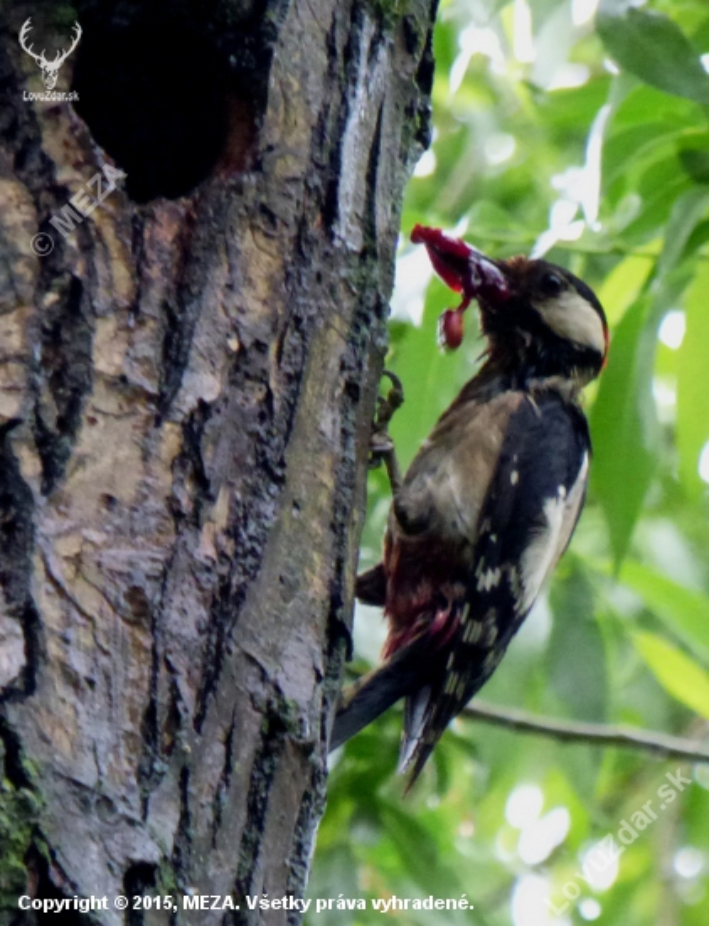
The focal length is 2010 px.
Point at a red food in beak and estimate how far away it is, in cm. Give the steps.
Location: (460, 278)
Endpoints: (440, 229), (462, 339)
Span in pixels = √((462 − 440)² + (339 − 229)²) = 112 px
Physical span ≈ 3.7 cm
Depth = focal length × physical span ÷ span in pixels = 2010 × 3.7 ÷ 112 = 66.4 cm
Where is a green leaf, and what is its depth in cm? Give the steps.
Location: (625, 425)
Endpoints: (618, 563), (642, 297)
Span in pixels = √((642 − 618)² + (563 − 297)²) = 267 px
Physical span ≈ 8.3 cm
Depth = focal length × physical span ÷ span in pixels = 2010 × 8.3 ÷ 267 = 62.5 cm
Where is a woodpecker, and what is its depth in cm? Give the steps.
Location: (482, 494)
Endpoints: (411, 782), (548, 266)
Span in pixels = √((548 − 411)² + (782 − 266)²) = 534 px
Physical span ≈ 18.6 cm
Depth = focal length × physical span ÷ span in pixels = 2010 × 18.6 ÷ 534 = 70.0 cm
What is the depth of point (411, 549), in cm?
69.6
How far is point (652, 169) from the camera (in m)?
0.63
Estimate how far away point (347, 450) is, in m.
0.48
